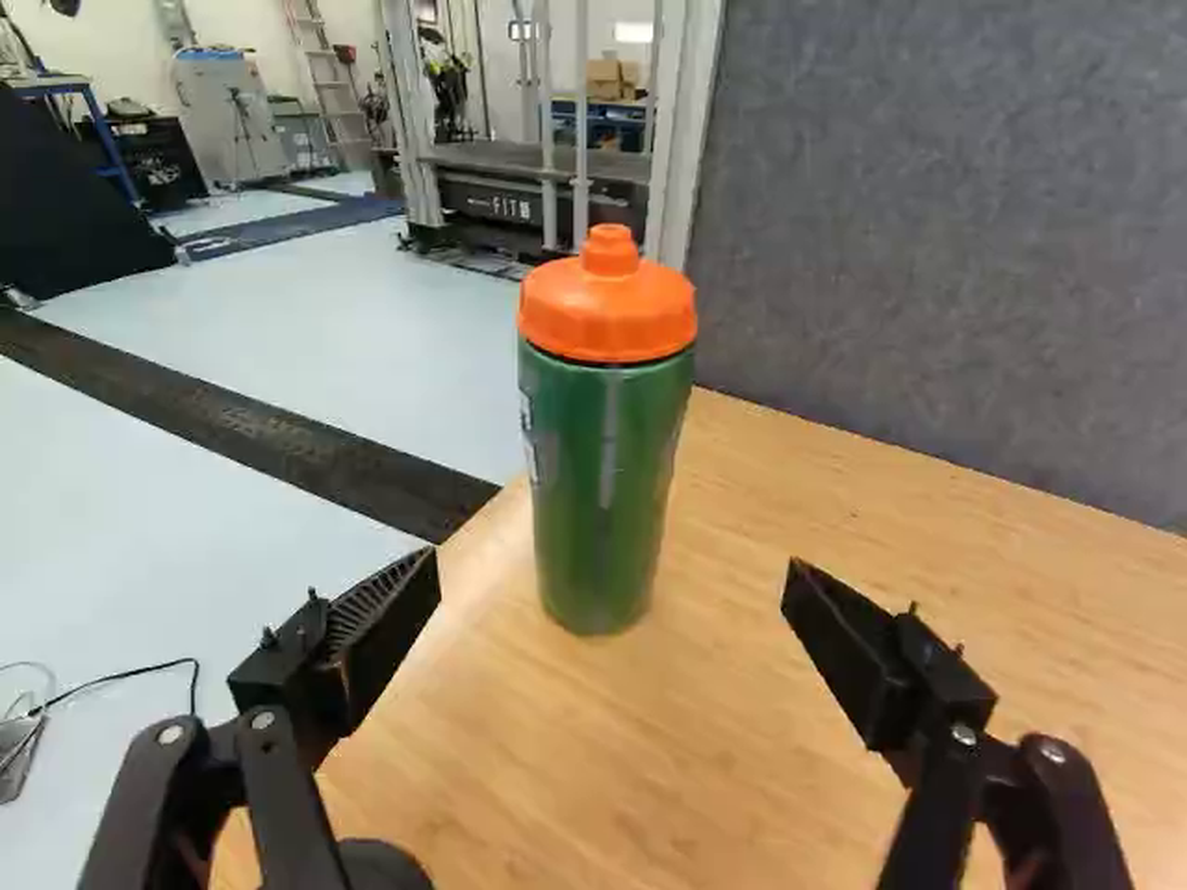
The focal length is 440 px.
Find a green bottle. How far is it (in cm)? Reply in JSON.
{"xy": [607, 316], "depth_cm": 14.7}
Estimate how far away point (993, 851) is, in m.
0.202
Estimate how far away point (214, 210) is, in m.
3.886
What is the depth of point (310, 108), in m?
4.941
